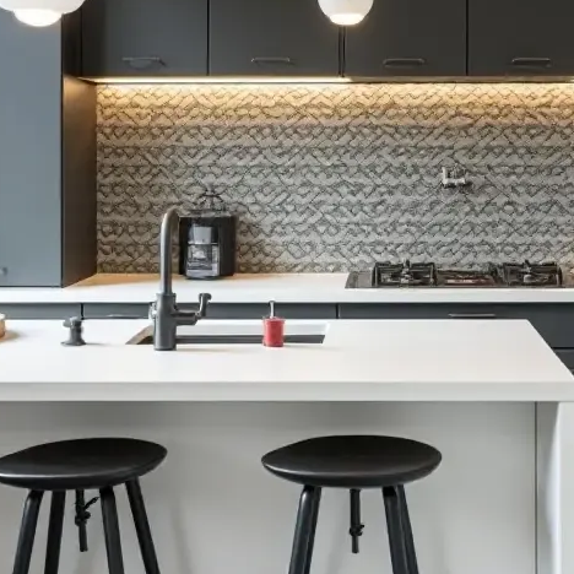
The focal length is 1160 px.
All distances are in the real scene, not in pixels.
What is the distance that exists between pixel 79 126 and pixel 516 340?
210cm

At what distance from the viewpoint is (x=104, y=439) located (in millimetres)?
2572

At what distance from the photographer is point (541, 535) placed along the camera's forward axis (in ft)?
8.53

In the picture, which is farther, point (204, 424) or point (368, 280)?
point (368, 280)

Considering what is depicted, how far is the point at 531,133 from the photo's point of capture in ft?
14.7

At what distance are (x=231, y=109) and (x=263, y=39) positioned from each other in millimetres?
484

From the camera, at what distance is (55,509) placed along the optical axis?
8.35 feet

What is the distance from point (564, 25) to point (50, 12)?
2.17m

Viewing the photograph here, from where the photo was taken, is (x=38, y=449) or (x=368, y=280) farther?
(x=368, y=280)

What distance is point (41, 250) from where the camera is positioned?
4058 millimetres

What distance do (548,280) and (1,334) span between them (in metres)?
2.01

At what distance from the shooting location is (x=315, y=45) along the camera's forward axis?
13.5 ft

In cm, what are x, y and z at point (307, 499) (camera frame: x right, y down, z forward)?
(4, 42, 237)

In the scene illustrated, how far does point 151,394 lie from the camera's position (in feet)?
7.64

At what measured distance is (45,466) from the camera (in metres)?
2.38

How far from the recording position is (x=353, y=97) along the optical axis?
14.8ft

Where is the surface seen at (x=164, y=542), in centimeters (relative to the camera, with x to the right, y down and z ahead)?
(-28, 58, 273)

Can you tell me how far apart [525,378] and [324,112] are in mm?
2417

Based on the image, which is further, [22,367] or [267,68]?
[267,68]

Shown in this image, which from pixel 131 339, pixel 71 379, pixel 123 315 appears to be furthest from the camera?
pixel 123 315

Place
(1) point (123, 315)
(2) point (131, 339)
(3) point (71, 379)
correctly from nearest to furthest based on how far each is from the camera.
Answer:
(3) point (71, 379) → (2) point (131, 339) → (1) point (123, 315)

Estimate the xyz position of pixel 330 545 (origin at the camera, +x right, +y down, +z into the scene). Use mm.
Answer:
(101, 586, 2695)

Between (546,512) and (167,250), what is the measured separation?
105 centimetres
